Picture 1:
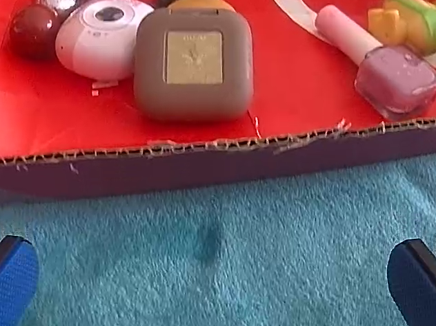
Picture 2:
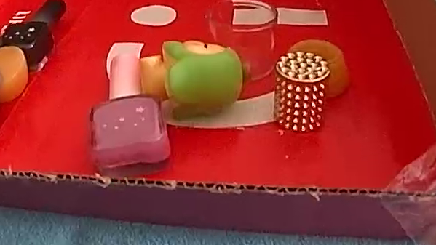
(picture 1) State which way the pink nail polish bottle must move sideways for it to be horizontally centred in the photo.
left

